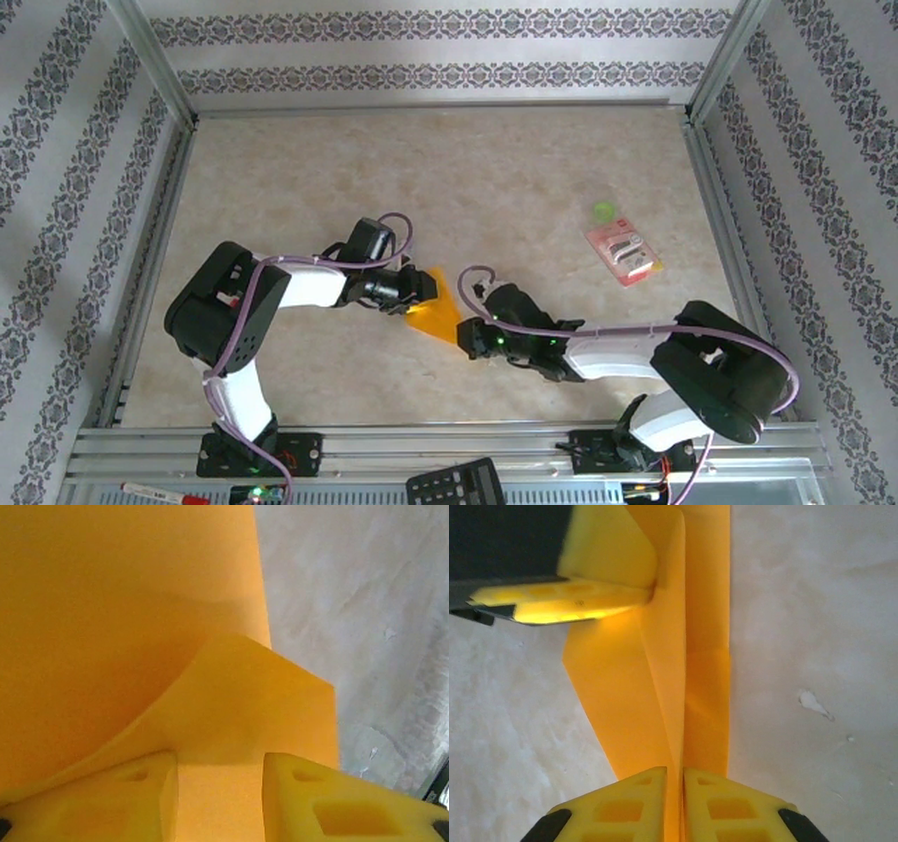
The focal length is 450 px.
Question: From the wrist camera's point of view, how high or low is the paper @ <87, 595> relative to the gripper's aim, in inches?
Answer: 1.8 inches up

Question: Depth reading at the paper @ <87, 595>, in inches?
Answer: 2.6 inches

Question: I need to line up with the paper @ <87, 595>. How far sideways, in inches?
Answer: 0.8 inches left

